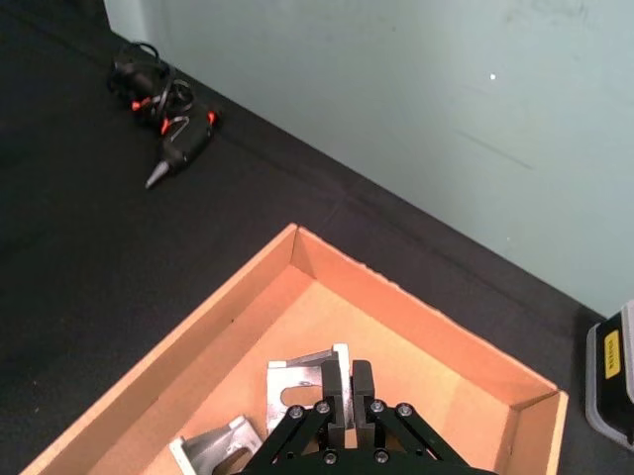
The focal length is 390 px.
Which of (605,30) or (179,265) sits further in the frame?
(605,30)

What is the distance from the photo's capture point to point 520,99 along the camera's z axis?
51.4 centimetres

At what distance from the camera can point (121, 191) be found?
1.035 ft

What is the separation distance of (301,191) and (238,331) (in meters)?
0.149

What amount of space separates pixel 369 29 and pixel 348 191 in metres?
0.347

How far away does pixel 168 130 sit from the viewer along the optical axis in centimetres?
34.5

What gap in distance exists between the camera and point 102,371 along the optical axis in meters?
0.223

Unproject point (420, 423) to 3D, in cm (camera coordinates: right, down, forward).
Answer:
(3.5, 6.1, 12.9)

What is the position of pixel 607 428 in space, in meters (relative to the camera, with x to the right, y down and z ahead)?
(0.190, 0.124, 0.252)

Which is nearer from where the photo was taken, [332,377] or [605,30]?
[332,377]

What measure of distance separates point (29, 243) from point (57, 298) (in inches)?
2.09

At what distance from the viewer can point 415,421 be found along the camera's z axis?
129 mm

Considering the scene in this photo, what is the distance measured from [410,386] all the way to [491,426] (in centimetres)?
5.6

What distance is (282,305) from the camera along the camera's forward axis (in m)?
0.274

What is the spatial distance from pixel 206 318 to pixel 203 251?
8.2 centimetres

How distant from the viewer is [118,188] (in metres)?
0.316

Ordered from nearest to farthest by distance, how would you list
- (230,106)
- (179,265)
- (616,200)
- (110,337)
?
(110,337), (179,265), (230,106), (616,200)

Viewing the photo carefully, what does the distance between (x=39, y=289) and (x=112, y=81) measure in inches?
8.19

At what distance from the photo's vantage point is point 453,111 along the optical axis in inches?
22.64

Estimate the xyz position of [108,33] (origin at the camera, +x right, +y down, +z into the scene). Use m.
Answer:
(-0.254, -0.252, 0.473)

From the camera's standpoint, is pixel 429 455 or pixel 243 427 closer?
pixel 429 455

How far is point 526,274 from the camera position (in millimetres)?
342

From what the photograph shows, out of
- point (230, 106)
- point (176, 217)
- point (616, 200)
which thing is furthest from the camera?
point (616, 200)
